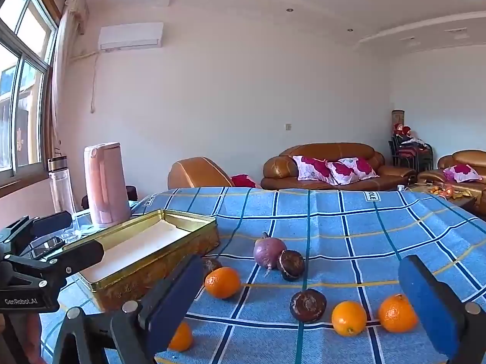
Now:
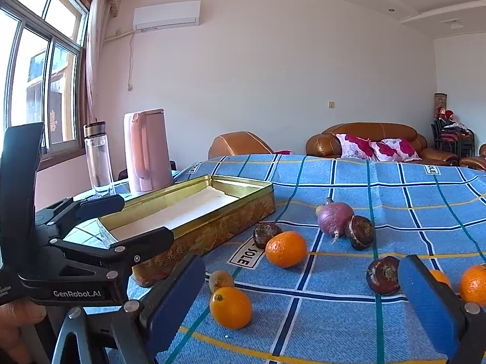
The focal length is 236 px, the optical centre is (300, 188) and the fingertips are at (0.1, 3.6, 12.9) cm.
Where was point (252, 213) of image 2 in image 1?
[197, 248]
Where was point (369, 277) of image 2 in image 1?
[292, 307]
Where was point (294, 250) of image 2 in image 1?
[229, 283]
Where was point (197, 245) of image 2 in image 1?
[150, 279]
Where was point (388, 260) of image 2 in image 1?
[309, 293]
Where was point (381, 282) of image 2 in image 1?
[302, 312]
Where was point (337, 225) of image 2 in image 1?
[269, 259]
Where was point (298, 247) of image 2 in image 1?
[232, 281]
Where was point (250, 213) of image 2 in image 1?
[195, 248]
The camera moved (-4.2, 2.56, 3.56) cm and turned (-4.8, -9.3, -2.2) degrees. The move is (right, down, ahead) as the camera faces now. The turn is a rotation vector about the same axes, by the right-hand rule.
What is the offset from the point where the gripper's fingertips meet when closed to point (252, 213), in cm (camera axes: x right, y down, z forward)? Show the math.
Match in image 1: (197, 248)
Lens distortion: too large to triangulate
Depth ≈ 36.5 cm
Right of the camera ≈ -7.7 cm
Down from the camera ≈ 3.9 cm
From the fingertips = (right, down, depth) - fingertips = (-7.7, 3.9, 36.5) - (0.1, 3.6, 12.9) = (-7.8, 0.3, 23.6) cm
Would the fingertips close on that exact spot? no
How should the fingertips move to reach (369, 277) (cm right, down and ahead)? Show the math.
Match in image 1: (292, 307)
Lens distortion: too large to triangulate
Depth ≈ 21.0 cm
Right of the camera ≈ 6.7 cm
Down from the camera ≈ 8.6 cm
From the fingertips = (right, down, depth) - fingertips = (6.7, 8.6, 21.0) - (0.1, 3.6, 12.9) = (6.6, 5.0, 8.1) cm
Would the fingertips close on that exact spot? no
